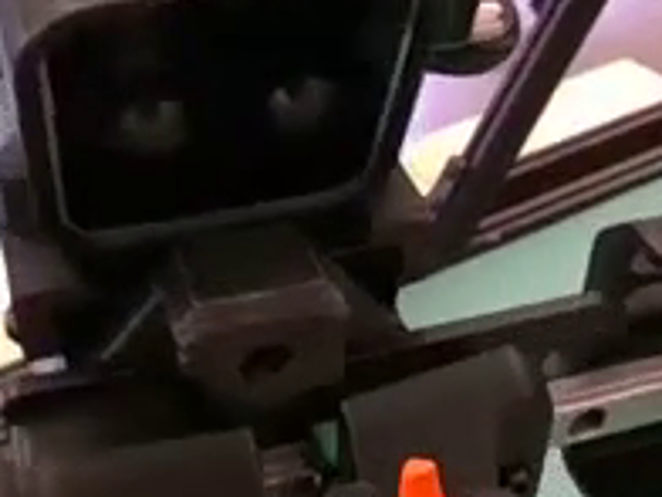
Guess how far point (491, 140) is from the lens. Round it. Approx. 56cm
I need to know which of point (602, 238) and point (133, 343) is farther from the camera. Point (602, 238)
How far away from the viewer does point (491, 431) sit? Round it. Approx. 16cm
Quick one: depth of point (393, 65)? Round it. Approx. 15cm
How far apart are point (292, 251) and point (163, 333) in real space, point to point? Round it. Approx. 2cm
